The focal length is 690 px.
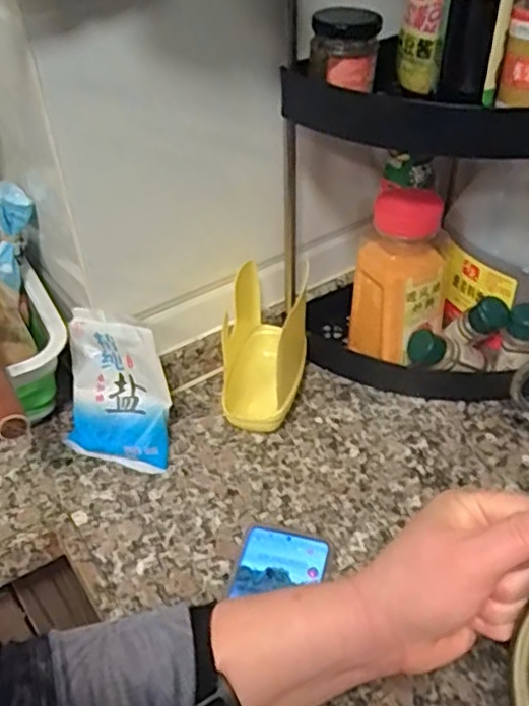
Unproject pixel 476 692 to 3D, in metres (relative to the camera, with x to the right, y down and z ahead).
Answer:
(0.161, 0.258, 0.516)

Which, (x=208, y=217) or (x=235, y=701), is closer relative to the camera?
(x=235, y=701)

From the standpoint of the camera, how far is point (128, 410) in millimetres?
700

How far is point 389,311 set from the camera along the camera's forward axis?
0.718m

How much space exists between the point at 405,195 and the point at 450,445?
0.257 m

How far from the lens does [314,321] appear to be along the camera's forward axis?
2.786 feet

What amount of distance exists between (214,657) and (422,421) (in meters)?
0.461

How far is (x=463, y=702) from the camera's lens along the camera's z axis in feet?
1.673

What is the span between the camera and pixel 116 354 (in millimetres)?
697

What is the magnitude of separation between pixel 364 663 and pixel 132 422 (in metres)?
0.412

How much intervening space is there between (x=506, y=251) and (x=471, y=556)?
0.482 meters

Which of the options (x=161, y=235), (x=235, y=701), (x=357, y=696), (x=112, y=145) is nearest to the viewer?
(x=235, y=701)

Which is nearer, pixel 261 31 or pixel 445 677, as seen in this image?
pixel 445 677

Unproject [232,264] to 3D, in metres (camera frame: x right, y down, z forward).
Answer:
(-0.036, -0.096, 0.752)

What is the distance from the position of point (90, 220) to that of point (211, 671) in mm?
440

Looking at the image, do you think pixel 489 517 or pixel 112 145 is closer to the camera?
pixel 489 517

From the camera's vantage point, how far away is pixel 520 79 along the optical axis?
56.1cm

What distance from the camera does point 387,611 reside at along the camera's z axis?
332mm

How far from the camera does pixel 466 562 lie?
322 millimetres

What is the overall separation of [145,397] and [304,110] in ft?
1.049

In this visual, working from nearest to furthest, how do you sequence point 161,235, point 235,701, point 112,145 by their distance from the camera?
point 235,701 < point 112,145 < point 161,235

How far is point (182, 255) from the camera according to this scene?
0.715 metres

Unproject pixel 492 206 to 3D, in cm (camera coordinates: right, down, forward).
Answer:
(23.4, -15.0, 72.7)
